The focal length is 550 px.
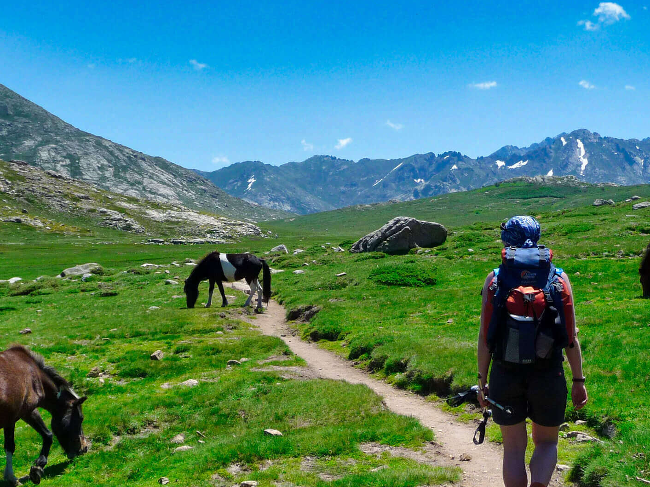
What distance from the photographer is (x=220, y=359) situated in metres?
22.1

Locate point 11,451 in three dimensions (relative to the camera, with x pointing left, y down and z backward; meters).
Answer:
(7.24, 4.86, -12.44)

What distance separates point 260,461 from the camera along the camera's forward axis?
1282cm

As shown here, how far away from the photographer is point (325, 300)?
112 feet

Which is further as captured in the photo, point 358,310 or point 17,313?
point 17,313

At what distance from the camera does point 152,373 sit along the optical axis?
20787 millimetres

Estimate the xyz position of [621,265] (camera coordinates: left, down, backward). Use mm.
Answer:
(-19802, 1559, -35970)

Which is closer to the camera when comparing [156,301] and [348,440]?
[348,440]

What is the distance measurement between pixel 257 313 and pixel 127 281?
22.2 metres

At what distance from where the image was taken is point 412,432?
1402cm

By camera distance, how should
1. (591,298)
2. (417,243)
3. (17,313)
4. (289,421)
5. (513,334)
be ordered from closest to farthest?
(513,334) → (289,421) → (591,298) → (17,313) → (417,243)

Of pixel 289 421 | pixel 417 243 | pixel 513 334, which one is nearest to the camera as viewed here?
pixel 513 334

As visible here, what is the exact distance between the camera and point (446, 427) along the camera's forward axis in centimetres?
1486

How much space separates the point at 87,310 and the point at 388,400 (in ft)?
84.0

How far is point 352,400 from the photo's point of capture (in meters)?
16.2

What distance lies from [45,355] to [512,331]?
22437 mm

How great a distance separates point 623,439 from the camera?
1124 centimetres

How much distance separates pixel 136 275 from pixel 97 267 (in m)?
7.48

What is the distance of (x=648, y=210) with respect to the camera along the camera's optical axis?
6779cm

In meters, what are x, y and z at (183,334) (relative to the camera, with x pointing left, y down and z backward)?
(7.17, 4.74, -27.72)

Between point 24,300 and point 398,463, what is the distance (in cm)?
3839

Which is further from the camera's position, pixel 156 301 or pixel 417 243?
pixel 417 243

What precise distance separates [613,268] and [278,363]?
2541 centimetres
